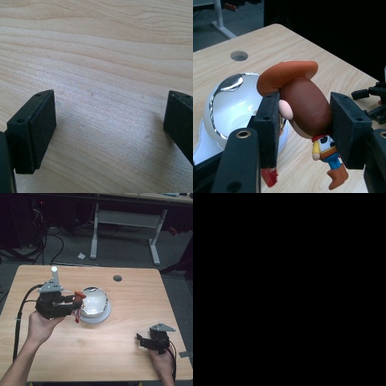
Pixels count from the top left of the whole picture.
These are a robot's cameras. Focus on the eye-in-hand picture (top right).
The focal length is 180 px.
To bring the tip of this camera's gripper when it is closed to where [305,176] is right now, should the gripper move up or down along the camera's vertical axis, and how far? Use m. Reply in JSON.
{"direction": "down", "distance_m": 0.133}

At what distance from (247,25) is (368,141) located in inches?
80.62

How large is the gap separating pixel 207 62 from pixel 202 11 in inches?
74.68

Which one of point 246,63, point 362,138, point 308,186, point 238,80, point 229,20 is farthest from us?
point 229,20

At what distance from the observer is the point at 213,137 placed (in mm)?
246

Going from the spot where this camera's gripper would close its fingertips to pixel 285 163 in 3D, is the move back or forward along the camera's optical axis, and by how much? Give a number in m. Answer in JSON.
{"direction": "forward", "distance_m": 0.201}

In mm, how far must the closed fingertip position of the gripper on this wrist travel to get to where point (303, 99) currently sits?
16

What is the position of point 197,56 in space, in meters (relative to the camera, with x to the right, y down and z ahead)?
(-0.248, -0.107, 0.465)

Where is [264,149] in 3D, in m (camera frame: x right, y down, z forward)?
(-0.011, 0.023, 0.075)

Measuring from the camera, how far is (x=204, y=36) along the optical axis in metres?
1.642

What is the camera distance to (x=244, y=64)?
47.6 centimetres

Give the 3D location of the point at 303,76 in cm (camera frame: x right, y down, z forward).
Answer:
(0.9, -1.3, 11.8)

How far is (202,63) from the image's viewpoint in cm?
45.0

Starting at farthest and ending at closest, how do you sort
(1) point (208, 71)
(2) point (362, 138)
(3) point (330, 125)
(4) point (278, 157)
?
1. (1) point (208, 71)
2. (4) point (278, 157)
3. (3) point (330, 125)
4. (2) point (362, 138)

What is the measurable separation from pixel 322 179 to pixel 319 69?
0.311 m

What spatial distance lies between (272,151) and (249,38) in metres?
0.546

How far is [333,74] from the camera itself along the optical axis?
0.511m

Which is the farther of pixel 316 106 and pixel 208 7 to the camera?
pixel 208 7

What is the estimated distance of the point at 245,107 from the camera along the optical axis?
1.073 feet

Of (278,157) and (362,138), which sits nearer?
(362,138)

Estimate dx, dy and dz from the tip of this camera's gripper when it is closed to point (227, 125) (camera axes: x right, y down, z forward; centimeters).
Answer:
(-11.7, 4.2, 18.9)

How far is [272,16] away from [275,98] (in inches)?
54.54

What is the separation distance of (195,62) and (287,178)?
36.6cm

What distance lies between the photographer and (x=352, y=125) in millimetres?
72

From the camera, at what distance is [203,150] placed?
0.293m

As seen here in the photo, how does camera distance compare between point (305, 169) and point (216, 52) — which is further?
point (216, 52)

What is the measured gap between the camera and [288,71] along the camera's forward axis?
10.6 centimetres
